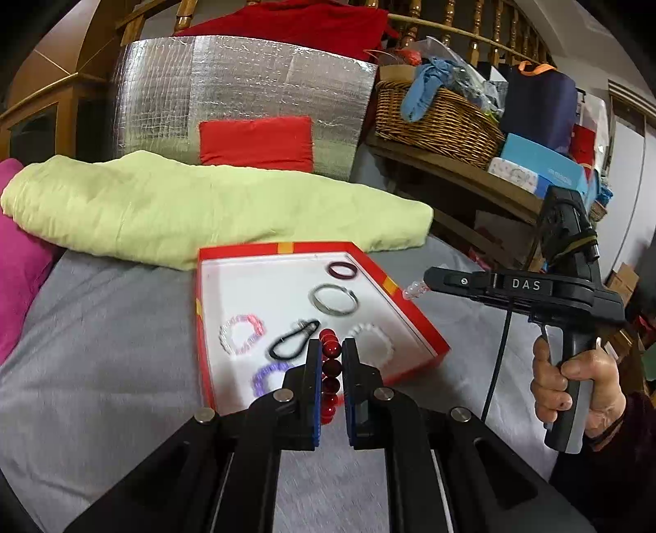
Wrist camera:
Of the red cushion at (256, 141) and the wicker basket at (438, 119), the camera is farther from the red cushion.
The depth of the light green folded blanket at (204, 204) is 34.0 centimetres.
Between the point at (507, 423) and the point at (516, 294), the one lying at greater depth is the point at (507, 423).
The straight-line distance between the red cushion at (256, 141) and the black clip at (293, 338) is 73.1 centimetres.
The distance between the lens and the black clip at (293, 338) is 27.6 centimetres.
